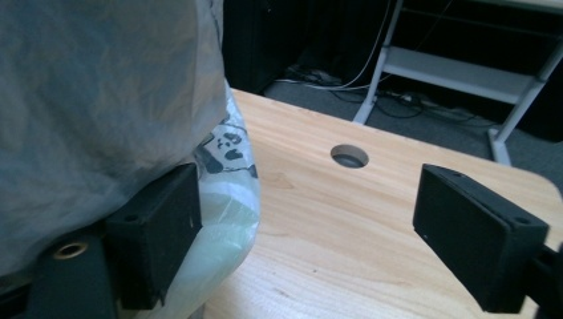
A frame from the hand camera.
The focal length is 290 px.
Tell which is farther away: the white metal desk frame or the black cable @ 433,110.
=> The farther one is the black cable.
